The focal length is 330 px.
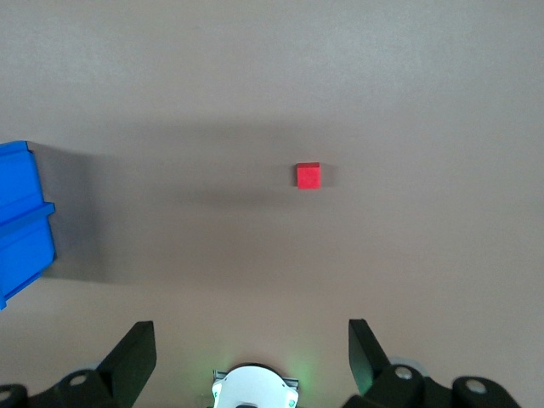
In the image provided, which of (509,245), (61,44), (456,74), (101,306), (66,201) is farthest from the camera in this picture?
(101,306)

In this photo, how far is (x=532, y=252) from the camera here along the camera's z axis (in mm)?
558

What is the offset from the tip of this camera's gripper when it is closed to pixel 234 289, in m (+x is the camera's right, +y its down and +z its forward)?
(-0.067, 0.105, 0.482)

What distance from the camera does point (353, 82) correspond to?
495 millimetres

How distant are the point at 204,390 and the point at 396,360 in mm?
433

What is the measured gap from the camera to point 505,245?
55.8cm

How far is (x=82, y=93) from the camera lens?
542 millimetres

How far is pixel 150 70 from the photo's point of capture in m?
0.518

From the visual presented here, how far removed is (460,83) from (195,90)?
1.316 feet

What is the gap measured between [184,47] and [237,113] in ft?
0.416

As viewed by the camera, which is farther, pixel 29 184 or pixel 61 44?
pixel 29 184

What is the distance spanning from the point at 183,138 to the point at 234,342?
0.430 meters

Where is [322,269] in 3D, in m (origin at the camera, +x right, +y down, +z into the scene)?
(0.090, 0.118, 0.610)

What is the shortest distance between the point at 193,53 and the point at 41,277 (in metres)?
0.559

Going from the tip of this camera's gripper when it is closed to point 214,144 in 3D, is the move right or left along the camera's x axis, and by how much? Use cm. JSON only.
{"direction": "left", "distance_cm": 8.8}

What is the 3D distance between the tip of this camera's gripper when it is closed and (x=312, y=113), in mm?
414

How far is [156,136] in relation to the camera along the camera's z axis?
0.555 meters

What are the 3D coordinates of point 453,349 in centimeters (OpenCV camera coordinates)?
(35.5, 28.6, 64.4)

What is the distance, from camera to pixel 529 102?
479 mm

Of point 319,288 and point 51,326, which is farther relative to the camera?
point 51,326

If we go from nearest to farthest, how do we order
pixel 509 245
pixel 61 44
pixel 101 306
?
1. pixel 61 44
2. pixel 509 245
3. pixel 101 306

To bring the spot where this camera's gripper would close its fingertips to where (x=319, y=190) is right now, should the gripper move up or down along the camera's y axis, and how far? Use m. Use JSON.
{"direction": "up", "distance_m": 0.084}

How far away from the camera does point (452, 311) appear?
614 millimetres

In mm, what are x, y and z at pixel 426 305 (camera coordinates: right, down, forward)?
(287, 189, 615)

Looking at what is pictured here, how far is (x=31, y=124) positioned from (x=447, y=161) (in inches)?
27.74

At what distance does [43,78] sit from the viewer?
539 millimetres
